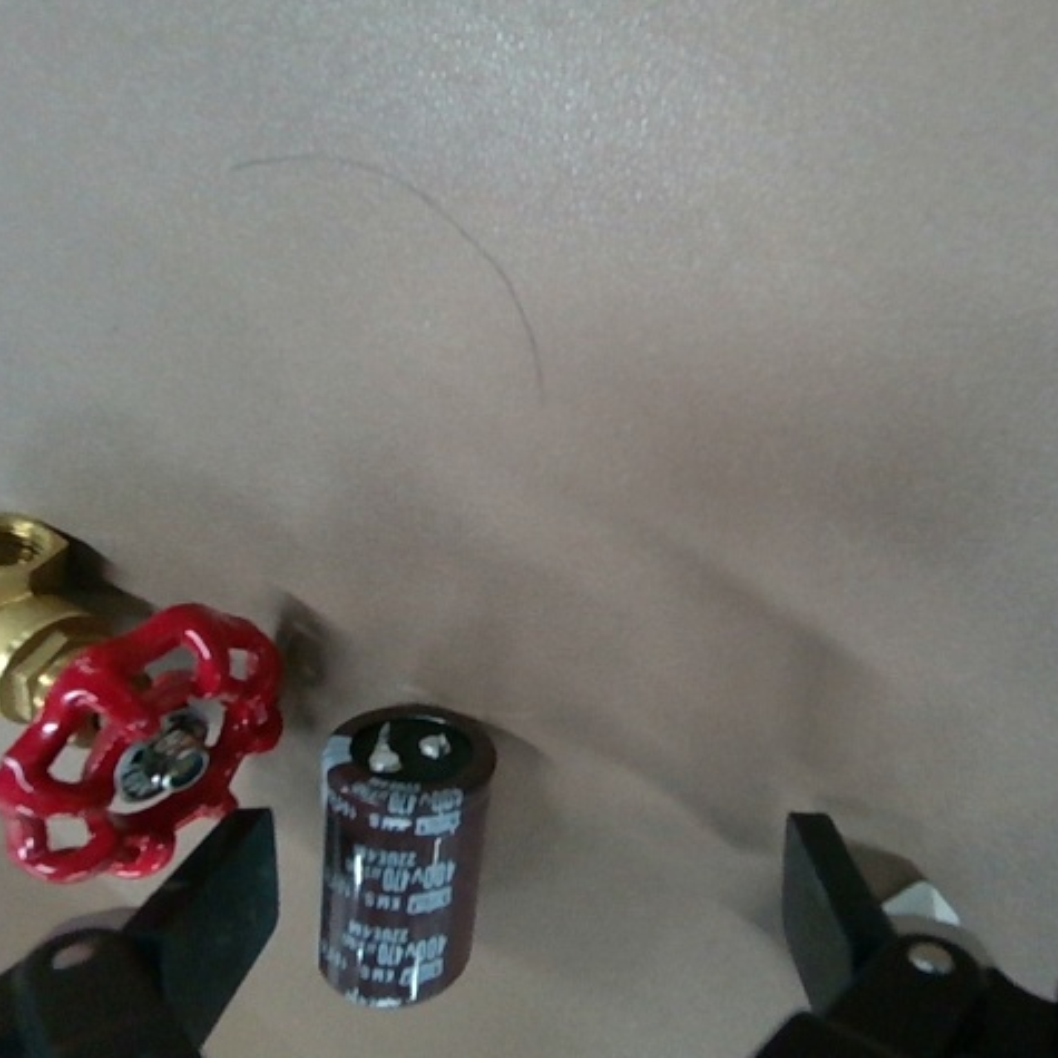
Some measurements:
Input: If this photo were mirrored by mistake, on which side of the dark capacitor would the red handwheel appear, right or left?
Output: right
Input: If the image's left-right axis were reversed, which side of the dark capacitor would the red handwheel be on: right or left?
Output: right
